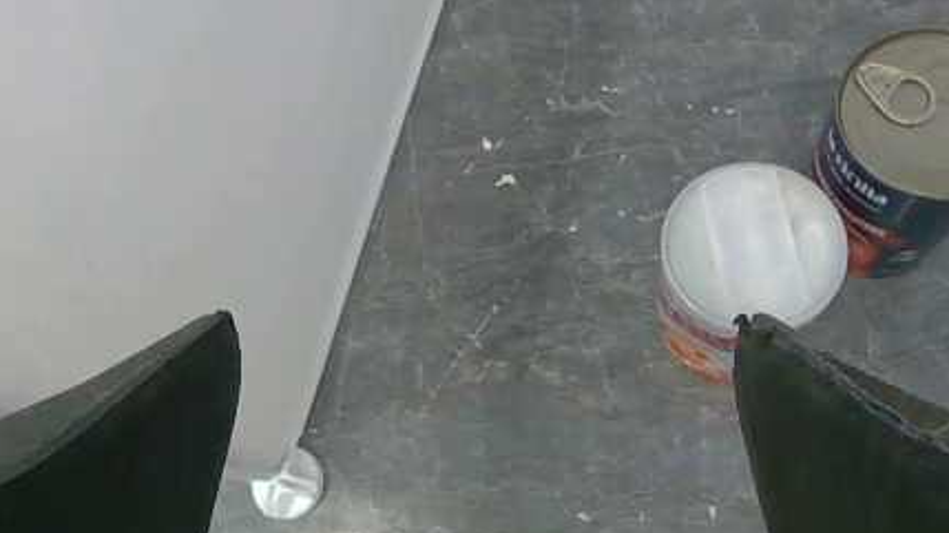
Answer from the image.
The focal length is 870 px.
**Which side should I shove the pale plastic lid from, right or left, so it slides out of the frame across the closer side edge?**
left

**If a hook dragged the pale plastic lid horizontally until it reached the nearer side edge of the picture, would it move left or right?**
right

